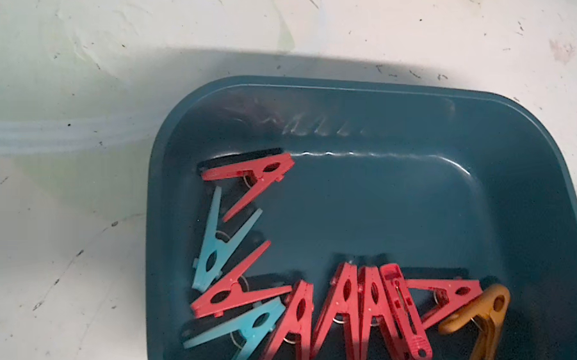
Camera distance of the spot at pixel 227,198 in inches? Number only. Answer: 10.4
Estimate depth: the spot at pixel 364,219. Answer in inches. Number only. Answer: 11.2
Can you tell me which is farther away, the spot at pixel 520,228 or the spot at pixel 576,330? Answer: spot at pixel 520,228
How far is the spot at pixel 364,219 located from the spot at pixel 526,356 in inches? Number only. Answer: 4.8
